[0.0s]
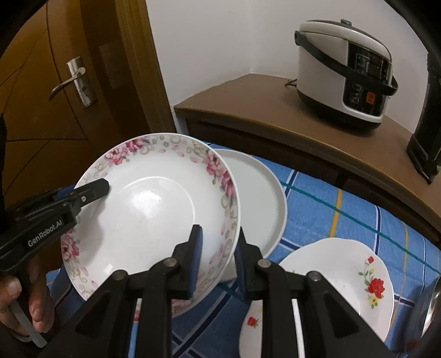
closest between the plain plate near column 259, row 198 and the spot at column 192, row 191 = The spot at column 192, row 191
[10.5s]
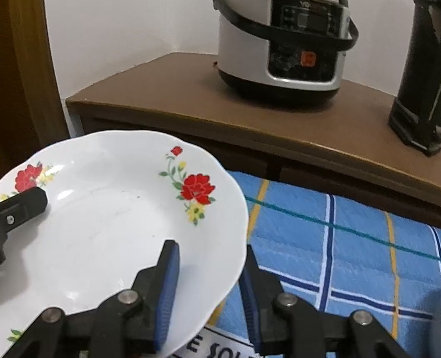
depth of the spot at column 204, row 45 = 646 millimetres
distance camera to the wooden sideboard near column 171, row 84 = 433 millimetres
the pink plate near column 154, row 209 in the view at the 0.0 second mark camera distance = 153 millimetres
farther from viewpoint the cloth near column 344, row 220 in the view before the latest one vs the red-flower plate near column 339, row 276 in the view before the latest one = The cloth
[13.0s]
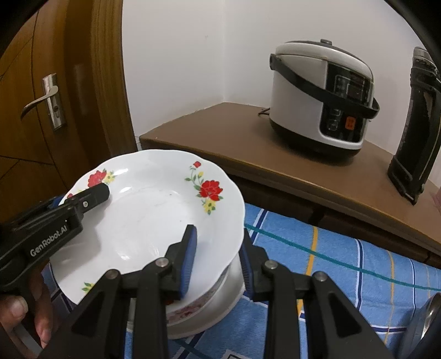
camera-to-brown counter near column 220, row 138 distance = 311 millimetres
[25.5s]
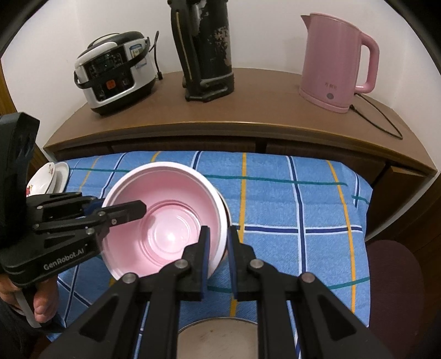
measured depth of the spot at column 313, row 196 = 220 millimetres
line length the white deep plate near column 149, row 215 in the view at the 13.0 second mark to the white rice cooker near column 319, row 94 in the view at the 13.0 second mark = 266 millimetres
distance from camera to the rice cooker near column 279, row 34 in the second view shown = 279 millimetres
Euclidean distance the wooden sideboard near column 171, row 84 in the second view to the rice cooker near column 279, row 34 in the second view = 225 millimetres
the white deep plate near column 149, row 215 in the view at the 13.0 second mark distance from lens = 151 millimetres
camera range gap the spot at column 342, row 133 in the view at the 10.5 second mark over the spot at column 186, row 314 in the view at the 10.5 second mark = 224 millimetres
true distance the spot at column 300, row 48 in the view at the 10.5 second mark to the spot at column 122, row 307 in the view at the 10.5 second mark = 338 millimetres
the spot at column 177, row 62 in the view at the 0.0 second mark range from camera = 292 millimetres
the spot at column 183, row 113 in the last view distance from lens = 298 millimetres
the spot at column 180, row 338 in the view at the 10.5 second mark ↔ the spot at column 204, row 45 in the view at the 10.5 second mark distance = 713 millimetres
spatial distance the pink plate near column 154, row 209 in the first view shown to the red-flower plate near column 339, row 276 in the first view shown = 206 millimetres
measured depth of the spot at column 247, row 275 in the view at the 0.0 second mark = 73 millimetres
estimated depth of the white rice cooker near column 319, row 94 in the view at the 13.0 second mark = 178 millimetres
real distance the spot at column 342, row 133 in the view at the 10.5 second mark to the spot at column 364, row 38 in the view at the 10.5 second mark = 383 millimetres
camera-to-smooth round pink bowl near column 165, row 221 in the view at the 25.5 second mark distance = 177 millimetres
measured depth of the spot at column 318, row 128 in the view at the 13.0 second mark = 213 millimetres
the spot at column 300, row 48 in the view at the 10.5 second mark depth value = 293 millimetres
